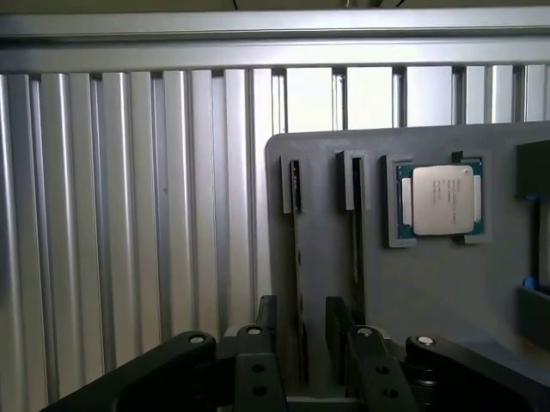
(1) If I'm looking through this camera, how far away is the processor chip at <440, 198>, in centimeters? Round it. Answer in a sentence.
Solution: The camera sees the processor chip at <440, 198> at a depth of 20cm.
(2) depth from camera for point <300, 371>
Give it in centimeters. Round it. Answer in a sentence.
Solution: Point <300, 371> has a depth from the camera of 22cm.
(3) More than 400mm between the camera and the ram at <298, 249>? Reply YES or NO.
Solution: NO
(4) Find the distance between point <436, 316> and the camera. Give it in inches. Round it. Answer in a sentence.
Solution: From where the picture was taken, point <436, 316> is about 9in away.
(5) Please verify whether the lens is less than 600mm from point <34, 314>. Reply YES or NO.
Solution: YES
